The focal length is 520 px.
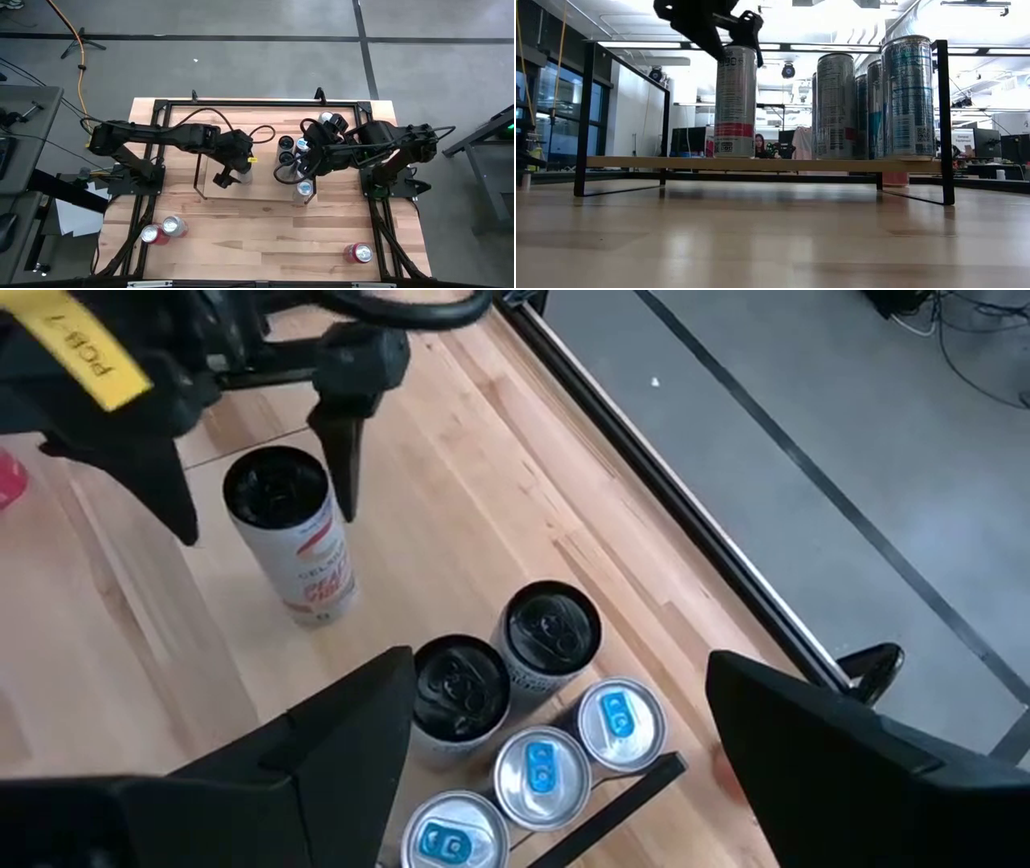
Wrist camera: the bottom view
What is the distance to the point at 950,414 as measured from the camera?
2.184 meters

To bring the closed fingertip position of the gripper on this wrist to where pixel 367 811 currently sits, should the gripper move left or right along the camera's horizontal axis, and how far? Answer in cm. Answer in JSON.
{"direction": "left", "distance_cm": 3.5}

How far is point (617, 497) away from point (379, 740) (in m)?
0.521

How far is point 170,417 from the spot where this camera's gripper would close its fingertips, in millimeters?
178

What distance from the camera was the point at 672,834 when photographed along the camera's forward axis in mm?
441

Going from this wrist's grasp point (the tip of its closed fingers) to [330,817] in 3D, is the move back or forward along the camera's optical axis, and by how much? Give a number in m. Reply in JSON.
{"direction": "back", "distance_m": 0.041}

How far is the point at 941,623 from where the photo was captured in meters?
1.707

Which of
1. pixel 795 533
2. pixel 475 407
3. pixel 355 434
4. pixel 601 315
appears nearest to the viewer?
pixel 355 434

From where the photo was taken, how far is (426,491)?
1.750ft

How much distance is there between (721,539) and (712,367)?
1.729 meters

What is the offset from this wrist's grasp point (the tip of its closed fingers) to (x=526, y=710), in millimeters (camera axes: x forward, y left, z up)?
(220, 10, -64)

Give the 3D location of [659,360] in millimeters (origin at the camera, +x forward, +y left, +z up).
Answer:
(1978, -511, 835)

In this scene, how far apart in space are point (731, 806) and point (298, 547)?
417 mm

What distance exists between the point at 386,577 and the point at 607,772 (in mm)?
248

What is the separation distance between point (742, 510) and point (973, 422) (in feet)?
4.350

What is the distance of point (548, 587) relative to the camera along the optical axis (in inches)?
11.61

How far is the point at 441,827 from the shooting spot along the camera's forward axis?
0.252 m

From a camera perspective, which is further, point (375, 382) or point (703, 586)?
point (703, 586)

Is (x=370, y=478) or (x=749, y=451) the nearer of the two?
(x=370, y=478)

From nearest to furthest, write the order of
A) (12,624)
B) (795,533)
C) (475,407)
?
(12,624) < (475,407) < (795,533)

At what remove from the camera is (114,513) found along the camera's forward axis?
46.1 cm

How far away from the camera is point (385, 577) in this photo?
1.443ft

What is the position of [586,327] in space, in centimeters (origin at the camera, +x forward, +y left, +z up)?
(197.8, -23.6, 95.8)

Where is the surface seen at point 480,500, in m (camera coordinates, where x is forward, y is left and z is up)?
(0.541, 0.046, 0.080)

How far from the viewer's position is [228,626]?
398 millimetres

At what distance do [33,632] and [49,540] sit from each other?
8.3 cm

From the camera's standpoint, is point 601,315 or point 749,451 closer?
point 749,451
